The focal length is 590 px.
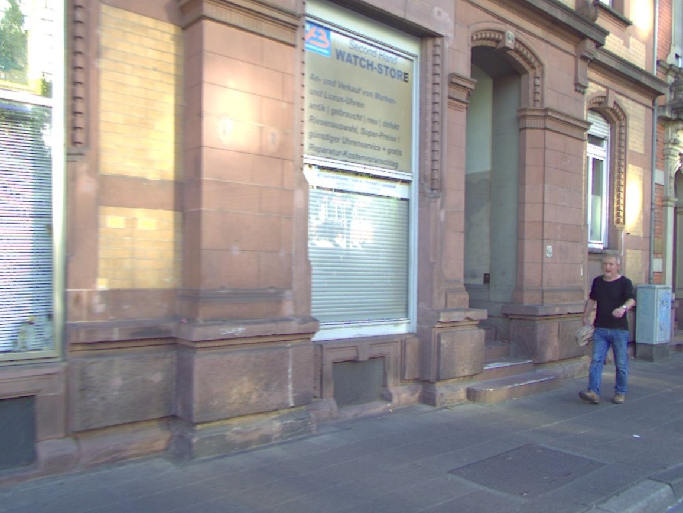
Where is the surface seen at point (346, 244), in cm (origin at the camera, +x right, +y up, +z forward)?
(4, 12, 600)

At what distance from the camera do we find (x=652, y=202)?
11611mm

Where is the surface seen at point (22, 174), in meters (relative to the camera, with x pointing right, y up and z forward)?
(-2.44, 0.61, 4.23)

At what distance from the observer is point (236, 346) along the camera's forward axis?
4604 mm

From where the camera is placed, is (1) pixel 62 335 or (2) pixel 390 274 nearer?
(1) pixel 62 335

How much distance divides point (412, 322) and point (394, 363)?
55cm

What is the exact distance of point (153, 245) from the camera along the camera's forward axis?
14.5 ft

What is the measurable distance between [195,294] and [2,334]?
1430mm

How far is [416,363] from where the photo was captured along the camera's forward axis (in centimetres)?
650

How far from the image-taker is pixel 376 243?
6329mm

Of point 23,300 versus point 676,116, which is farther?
point 676,116

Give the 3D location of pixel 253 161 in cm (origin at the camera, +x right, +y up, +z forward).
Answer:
(-73, 75, 477)

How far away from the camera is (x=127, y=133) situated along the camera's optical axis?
14.2 feet

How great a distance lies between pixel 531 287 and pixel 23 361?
642cm

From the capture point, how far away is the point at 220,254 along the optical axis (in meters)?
4.53

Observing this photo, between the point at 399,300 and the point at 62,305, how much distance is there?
147 inches

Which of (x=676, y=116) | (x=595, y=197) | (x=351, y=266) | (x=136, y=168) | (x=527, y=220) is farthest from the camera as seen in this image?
(x=676, y=116)

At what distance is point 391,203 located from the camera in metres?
6.51

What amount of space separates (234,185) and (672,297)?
367 inches

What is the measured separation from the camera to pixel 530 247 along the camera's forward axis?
826 centimetres

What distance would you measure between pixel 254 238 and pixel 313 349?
4.13ft

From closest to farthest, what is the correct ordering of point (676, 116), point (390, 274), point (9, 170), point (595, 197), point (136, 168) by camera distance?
point (9, 170)
point (136, 168)
point (390, 274)
point (595, 197)
point (676, 116)

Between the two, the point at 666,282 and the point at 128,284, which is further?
the point at 666,282
